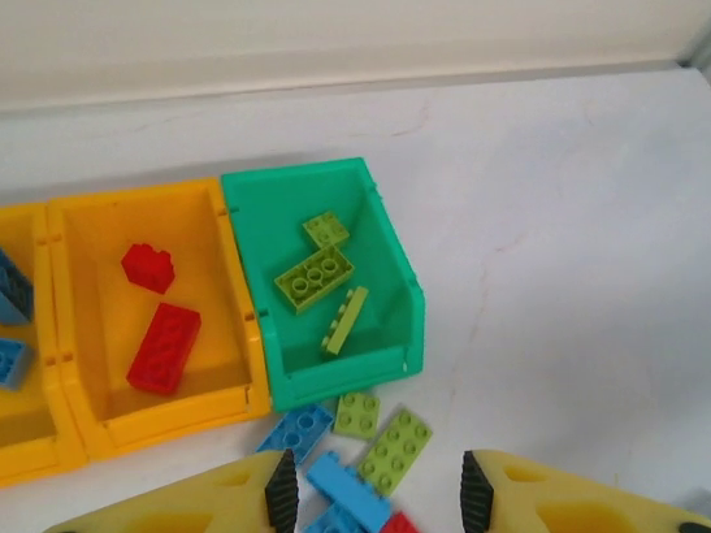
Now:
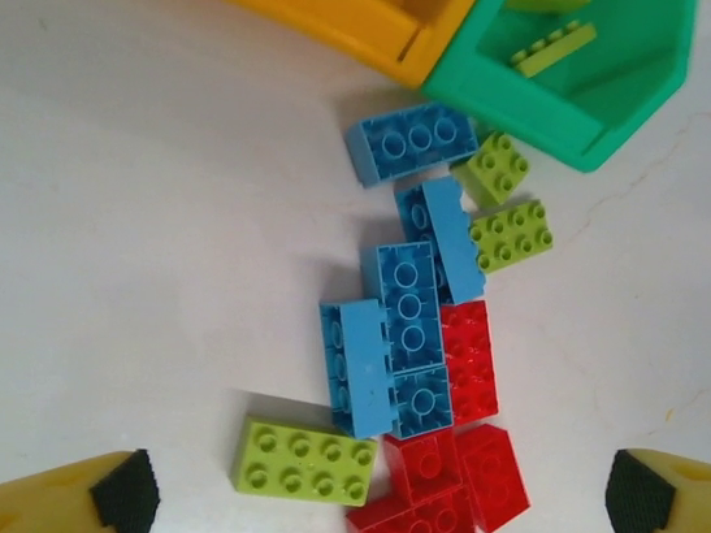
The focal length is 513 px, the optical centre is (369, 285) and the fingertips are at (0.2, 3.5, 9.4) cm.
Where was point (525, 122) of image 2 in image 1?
[352, 382]
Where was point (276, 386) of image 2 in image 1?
out of view
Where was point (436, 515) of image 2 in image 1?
out of view
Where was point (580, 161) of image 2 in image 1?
[407, 373]
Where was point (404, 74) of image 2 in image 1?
[255, 413]
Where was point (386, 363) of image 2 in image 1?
out of view
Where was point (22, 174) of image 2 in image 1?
out of view
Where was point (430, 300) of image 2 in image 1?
out of view
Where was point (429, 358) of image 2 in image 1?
out of view
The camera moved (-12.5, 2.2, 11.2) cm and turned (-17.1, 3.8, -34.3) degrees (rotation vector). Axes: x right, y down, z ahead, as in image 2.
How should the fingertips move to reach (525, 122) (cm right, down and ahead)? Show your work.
In image 1: (352, 382)
Lens distortion: small
Corrected for the turn = (352, 382) rotated by (17.1, -3.8, 34.3) degrees = (313, 200)
Parallax in x = 313 - 525 = -212 px
Pixels from centre = 313 - 369 = -56 px
Depth = (focal length × move right - pixels from centre × move ahead) / parallax = (513 × (-12.5) - (-56) × 11.2) / (-212) = (-6412.5 - (-627.2)) / (-212) = -5785.3 / (-212) = 27.3 cm
Right of the camera = (x - centre x) × depth / focal length = (525 - 369) × 27.3 / 513 = 8.3 cm
Down from the camera = (y - centre y) × depth / focal length = (122 - 285) × 27.3 / 513 = -8.7 cm
Offset = (right, down, depth) - fingertips = (8.3, -8.7, 27.3) - (0.2, 3.5, 9.4) = (8.1, -12.2, 17.9) cm
Would closing now pinch that exact spot? no
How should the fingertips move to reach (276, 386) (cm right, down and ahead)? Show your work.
In image 1: out of view, so can't triangulate
Depth by eye ≈ 25.0 cm
Right of the camera = (x - centre x) × depth / focal length = (276 - 369) × 25.0 / 513 = -4.5 cm
Down from the camera = (y - centre y) × depth / focal length = (386 - 285) × 25.0 / 513 = 4.9 cm
Offset = (right, down, depth) - fingertips = (-4.5, 4.9, 25.0) - (0.2, 3.5, 9.4) = (-4.7, 1.4, 15.6) cm
Would closing now pinch that exact spot? no
